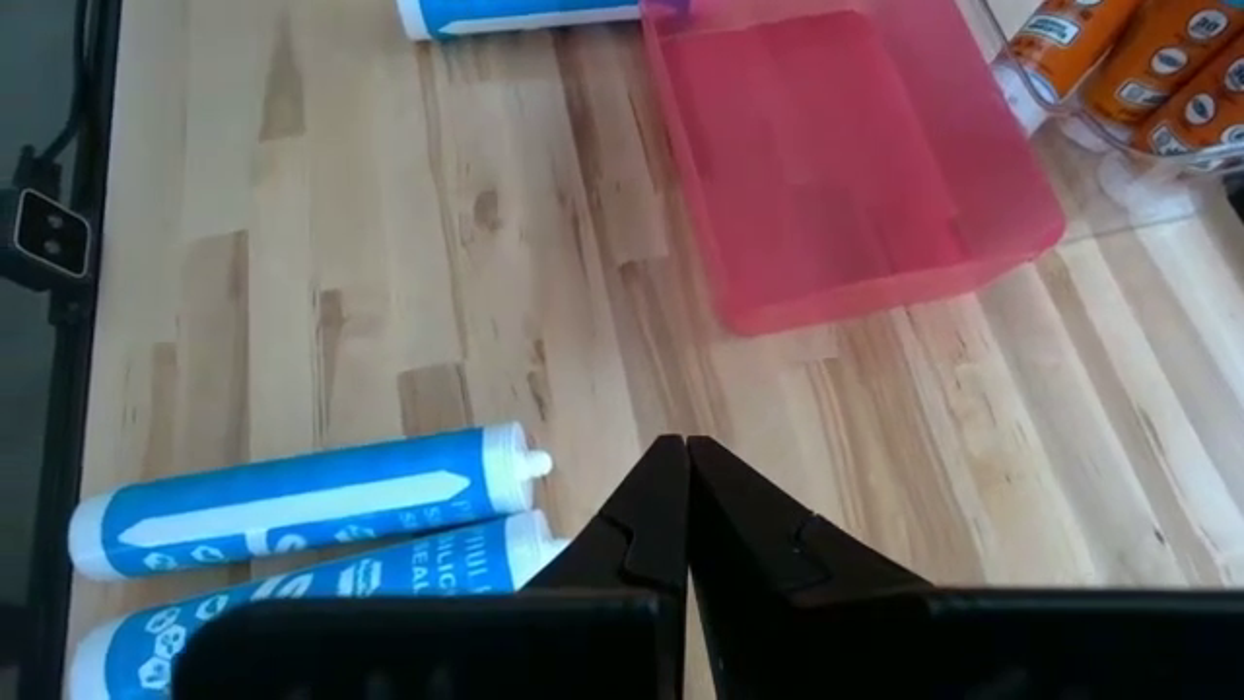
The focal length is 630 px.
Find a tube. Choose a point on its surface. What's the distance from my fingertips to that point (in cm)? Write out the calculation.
Where the fingertips would meet: pixel (695, 457), depth ~ 10.9 cm
Tube: pixel (356, 494), depth ~ 30.5 cm
Forward = object depth - fingertip depth = 30.5 - 10.9 = 19.6 cm
Right of the fingertips ~ -14.5 cm
Down from the fingertips ~ 5.2 cm
Straight-line distance = sqrt(forward**2 + right**2 + down**2) = sqrt(19.6**2 + (-14.5)**2 + 5.2**2) = 24.9 cm
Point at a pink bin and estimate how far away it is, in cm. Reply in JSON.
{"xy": [865, 187], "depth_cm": 41.7}
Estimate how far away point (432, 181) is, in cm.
42.2
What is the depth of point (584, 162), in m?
0.427
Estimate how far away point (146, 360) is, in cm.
37.9
